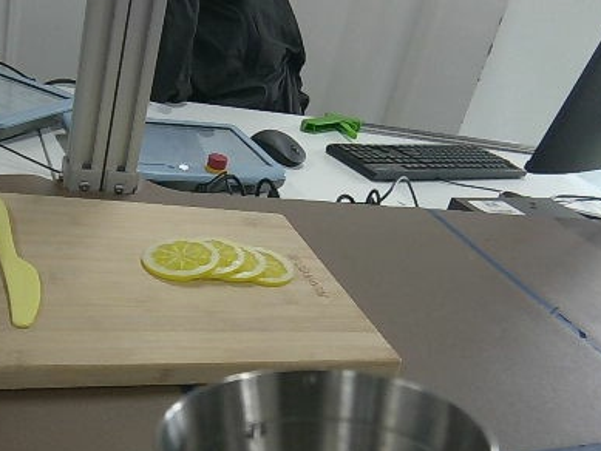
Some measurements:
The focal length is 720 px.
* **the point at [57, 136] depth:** 107.0 centimetres
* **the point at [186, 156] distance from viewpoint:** 104.9 centimetres
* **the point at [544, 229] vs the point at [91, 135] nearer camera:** the point at [91, 135]
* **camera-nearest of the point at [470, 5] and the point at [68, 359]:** the point at [68, 359]
